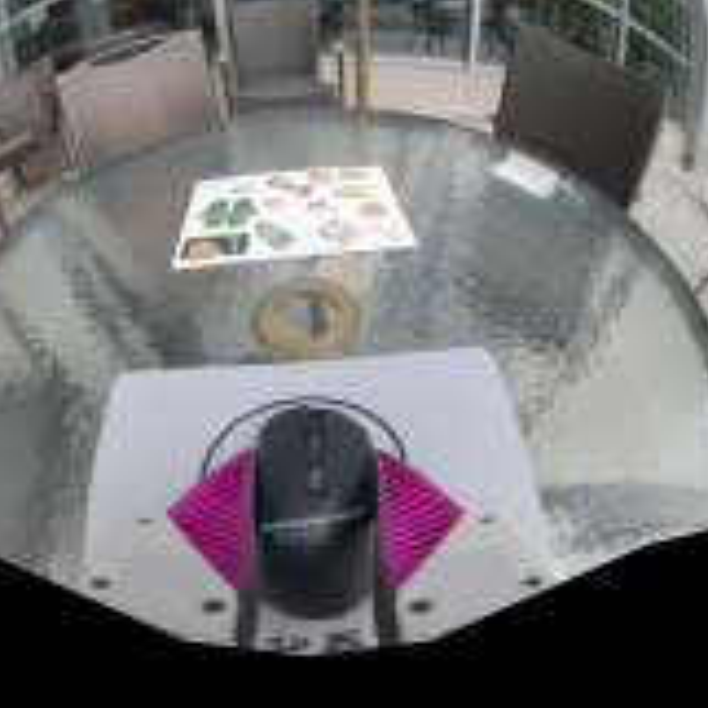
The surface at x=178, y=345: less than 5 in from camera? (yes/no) no
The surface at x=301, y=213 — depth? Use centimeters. 35 cm
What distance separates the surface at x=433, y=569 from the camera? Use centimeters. 8 cm
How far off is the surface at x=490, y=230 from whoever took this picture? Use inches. 14 in
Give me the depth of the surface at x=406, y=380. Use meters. 0.25 m
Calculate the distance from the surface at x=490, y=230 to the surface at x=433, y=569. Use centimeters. 34 cm
